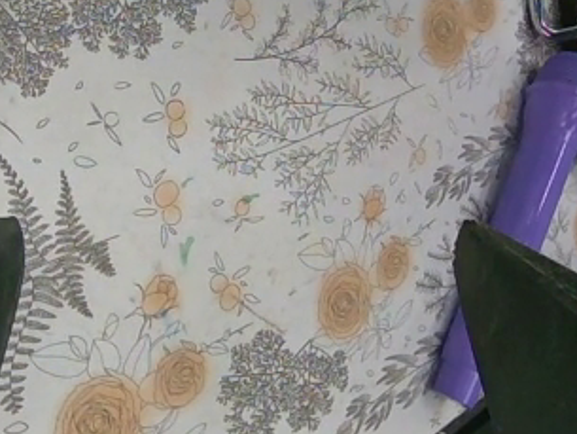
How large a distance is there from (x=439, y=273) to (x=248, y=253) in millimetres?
149

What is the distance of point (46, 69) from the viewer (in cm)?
27.9

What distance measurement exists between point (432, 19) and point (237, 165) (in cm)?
16.5

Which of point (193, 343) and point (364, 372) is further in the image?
point (364, 372)

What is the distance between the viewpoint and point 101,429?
31.1 cm

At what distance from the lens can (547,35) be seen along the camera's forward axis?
496 mm

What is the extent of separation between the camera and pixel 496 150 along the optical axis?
0.484 metres

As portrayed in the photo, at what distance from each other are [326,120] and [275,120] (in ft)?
0.114

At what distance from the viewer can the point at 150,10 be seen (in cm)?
30.7

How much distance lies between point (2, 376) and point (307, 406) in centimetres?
16.5

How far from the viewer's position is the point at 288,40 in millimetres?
359

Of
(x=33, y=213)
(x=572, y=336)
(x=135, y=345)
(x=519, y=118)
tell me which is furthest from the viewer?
(x=519, y=118)

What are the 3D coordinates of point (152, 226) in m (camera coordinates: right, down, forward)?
(-0.059, 0.004, 0.319)

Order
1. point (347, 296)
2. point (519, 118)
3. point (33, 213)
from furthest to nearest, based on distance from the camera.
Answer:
point (519, 118)
point (347, 296)
point (33, 213)

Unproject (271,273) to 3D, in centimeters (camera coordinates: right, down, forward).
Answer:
(-0.9, 2.7, 36.6)

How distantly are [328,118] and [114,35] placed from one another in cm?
12.7

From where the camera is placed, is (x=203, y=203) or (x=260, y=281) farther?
(x=260, y=281)

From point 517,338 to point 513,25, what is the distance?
0.409m

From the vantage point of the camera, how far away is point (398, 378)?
43.7 cm

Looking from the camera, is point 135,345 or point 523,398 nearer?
point 523,398

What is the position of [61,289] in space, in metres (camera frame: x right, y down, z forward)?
(-0.090, 0.028, 0.293)

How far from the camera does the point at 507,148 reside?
49.2cm

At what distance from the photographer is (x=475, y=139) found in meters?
0.469
